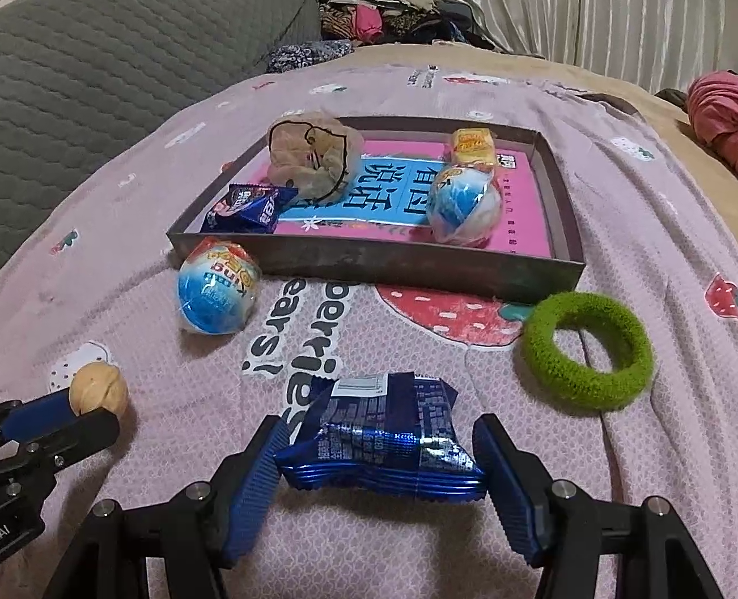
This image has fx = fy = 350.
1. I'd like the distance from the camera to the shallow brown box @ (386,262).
approximately 21.4 cm
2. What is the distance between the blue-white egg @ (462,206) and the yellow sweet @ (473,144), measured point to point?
approximately 13.5 cm
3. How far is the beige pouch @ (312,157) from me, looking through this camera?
approximately 29.8 cm
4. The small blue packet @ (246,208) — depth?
approximately 25.5 cm
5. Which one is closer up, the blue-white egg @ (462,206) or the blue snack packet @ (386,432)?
the blue snack packet
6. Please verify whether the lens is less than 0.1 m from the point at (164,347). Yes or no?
no
